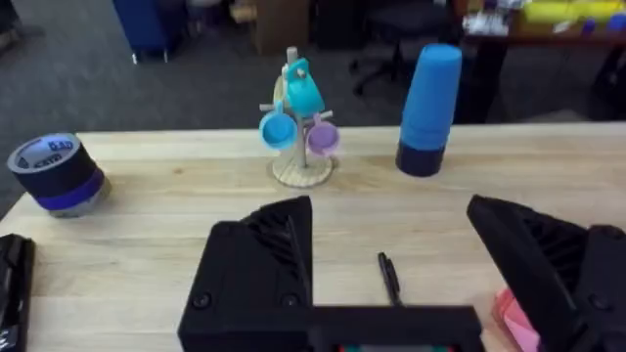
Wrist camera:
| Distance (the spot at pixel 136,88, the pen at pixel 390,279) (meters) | 2.90 |
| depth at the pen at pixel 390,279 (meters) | 0.44 |
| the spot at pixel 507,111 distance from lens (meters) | 2.30 |
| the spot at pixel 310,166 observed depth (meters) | 0.61 |
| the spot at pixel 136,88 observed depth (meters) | 2.80 |
